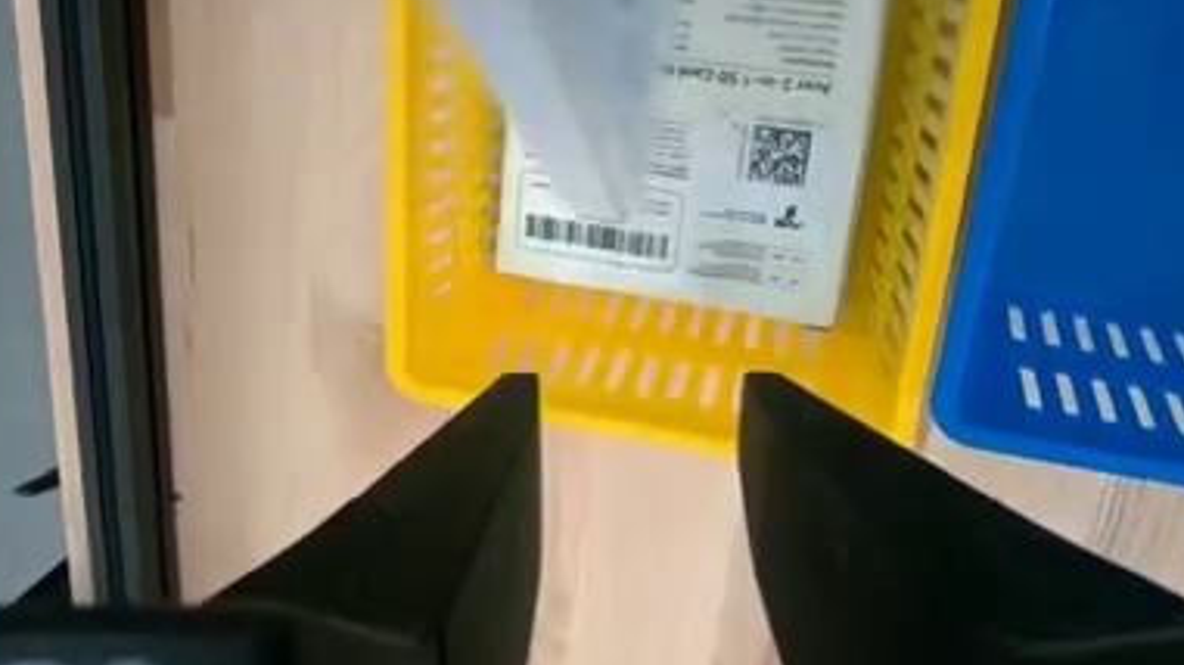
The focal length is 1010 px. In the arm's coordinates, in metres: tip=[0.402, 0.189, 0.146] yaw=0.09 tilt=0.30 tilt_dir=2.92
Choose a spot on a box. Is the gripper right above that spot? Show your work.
Box: at (725, 240)
Going straight down, the gripper lands at: (765, 188)
Error right in the picture ≈ -0.008 m
Error up in the picture ≈ -0.013 m
Picture right, in the arm's axes = (cos(yaw), sin(yaw)) = (cos(0.09), sin(0.09)) = (0.996, 0.090)
Picture up, in the arm's axes = (-sin(yaw), cos(yaw)) = (-0.090, 0.996)
Move = error right * picture right + error up * picture up = -0.008 * (0.996, 0.090) + (-0.013) * (-0.090, 0.996) = (-0.007, -0.014) m
New position = tip + move = (0.402, 0.189) + (-0.007, -0.014) = (0.395, 0.175) m
Distance to move = sqrt((-0.007)^2 + (-0.014)^2) = 0.016 m
Lined up (within 0.02 m)? 0.016 < 0.02, so yes
